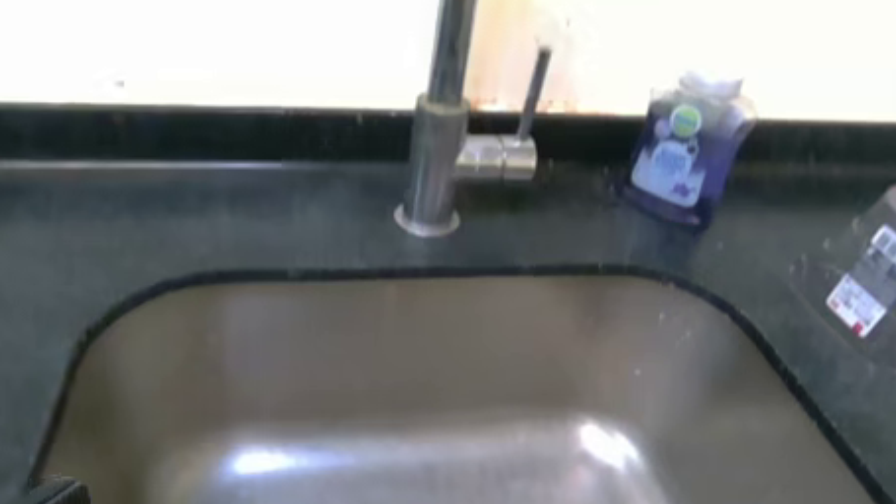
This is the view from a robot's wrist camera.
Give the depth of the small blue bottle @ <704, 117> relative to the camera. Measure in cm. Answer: Roughly 49.2 centimetres.
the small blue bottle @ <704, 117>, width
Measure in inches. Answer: Roughly 2.8 inches.
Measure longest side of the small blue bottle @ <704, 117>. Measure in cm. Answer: Roughly 11.2 centimetres.
